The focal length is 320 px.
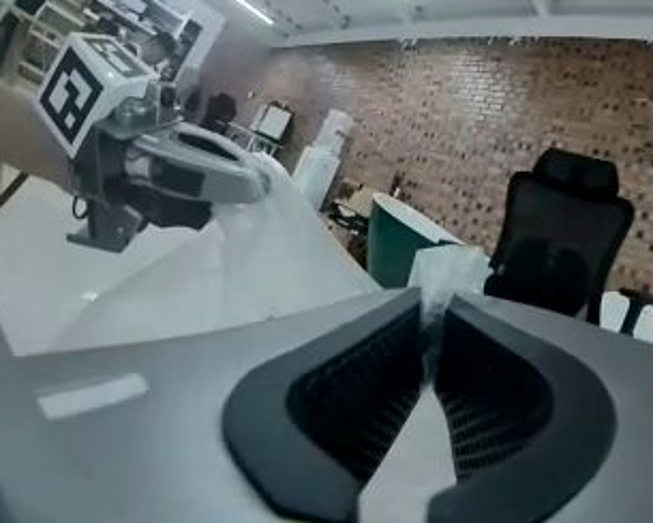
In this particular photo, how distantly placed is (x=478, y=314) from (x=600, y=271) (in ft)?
3.97

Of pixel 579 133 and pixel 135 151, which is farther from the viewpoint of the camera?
pixel 579 133

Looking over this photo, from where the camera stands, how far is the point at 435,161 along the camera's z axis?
256.8 cm

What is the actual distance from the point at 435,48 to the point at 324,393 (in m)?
3.53

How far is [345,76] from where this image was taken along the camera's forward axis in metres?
3.70

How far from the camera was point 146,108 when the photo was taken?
245 millimetres

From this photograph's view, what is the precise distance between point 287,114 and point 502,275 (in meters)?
3.81

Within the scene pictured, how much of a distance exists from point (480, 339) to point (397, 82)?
353.9cm

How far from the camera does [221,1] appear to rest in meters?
4.52

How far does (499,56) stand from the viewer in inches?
83.05

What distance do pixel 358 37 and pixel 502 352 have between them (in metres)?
4.65

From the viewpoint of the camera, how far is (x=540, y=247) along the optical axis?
1050mm

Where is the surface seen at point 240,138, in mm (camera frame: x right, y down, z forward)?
(-1315, -1693, 4631)

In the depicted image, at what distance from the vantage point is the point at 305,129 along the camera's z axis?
412.5 centimetres

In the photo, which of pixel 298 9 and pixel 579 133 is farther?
pixel 298 9

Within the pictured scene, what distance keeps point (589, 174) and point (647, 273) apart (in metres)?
1.02

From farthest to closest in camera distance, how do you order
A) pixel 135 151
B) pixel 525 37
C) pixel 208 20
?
pixel 208 20
pixel 525 37
pixel 135 151

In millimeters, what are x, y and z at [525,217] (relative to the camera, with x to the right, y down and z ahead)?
(755, -129, 1097)

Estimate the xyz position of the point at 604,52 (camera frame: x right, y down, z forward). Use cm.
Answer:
(199.5, -141.2, 141.7)

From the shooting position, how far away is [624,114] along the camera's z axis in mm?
1381

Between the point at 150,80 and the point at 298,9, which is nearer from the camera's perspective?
the point at 150,80

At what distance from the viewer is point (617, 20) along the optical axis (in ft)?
4.22

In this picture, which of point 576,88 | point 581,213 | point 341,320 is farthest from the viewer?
point 576,88
